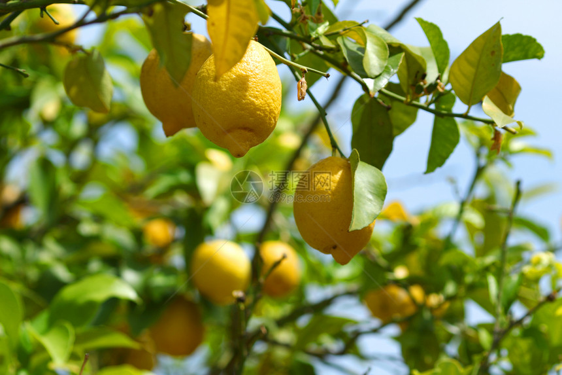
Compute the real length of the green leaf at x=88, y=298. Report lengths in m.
It measures roughly 0.091 meters.

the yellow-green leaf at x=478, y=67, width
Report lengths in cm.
roughly 3.5 centimeters

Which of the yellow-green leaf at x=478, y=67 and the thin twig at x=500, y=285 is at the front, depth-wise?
The yellow-green leaf, it seems.

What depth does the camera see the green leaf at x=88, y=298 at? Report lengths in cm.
Its depth is about 87.3 centimeters.

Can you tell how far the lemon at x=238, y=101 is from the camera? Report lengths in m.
Depth: 0.571 meters.

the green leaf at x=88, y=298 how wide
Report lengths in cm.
4.1 centimeters

